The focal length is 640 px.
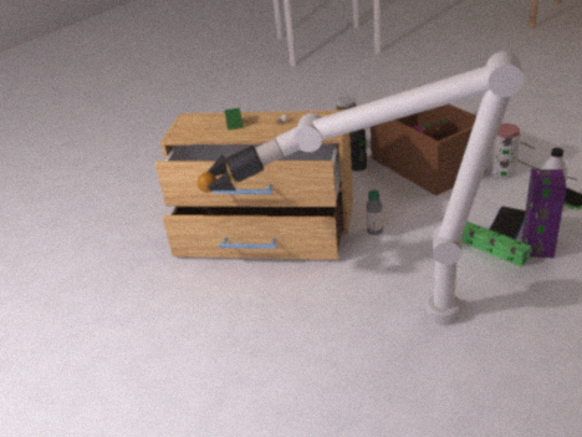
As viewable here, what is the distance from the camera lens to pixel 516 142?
180.7cm

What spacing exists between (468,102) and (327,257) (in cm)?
103.1

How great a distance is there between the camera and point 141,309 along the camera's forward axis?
1.558m

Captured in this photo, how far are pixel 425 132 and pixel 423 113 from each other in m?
0.202

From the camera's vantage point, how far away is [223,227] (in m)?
1.620

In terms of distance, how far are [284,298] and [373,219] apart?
0.333 metres

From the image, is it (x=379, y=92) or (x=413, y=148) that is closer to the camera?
(x=413, y=148)

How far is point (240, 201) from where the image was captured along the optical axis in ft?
5.275

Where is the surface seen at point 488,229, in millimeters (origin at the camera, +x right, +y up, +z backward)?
(501, -28, -1608)

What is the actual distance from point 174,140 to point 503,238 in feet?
2.847

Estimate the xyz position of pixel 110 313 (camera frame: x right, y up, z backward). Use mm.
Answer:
(-439, -229, -1559)

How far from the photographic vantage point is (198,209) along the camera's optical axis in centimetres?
181.3

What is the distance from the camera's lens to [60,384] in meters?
1.384

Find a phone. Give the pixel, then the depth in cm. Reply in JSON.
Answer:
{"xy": [509, 222], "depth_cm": 168.2}

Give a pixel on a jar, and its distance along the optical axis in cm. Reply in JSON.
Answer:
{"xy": [505, 151], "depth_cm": 181.8}

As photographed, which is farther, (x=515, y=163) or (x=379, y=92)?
(x=379, y=92)

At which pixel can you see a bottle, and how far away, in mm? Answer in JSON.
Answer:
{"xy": [358, 150], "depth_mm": 1950}

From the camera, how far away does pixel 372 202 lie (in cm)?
165.7

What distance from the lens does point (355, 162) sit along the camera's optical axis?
1.977 meters

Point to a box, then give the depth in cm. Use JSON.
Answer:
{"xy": [544, 212], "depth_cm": 148.8}

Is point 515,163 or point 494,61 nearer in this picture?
point 494,61
